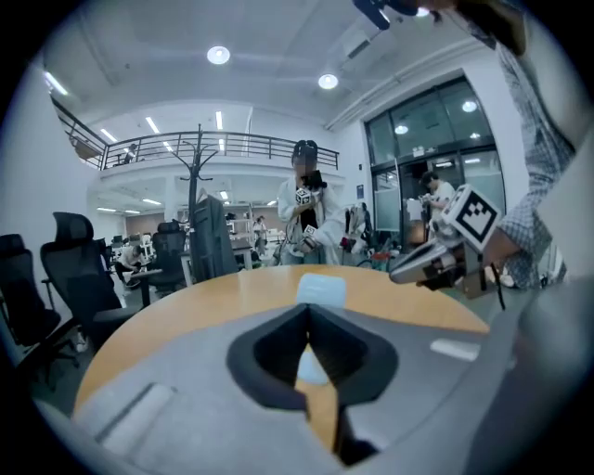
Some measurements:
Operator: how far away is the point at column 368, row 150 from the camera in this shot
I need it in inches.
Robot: About 137.9 inches from the camera.
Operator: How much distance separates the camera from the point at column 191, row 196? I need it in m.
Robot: The camera is 0.762 meters from the point at column 191, row 196.
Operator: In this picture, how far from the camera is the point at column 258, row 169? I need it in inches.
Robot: 120.7 inches or so.
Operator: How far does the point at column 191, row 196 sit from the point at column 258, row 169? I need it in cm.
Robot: I'd say 266.8 centimeters.
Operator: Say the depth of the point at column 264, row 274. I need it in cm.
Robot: Estimated at 67.7 centimeters.
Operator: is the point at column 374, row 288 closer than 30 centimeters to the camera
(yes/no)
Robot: no
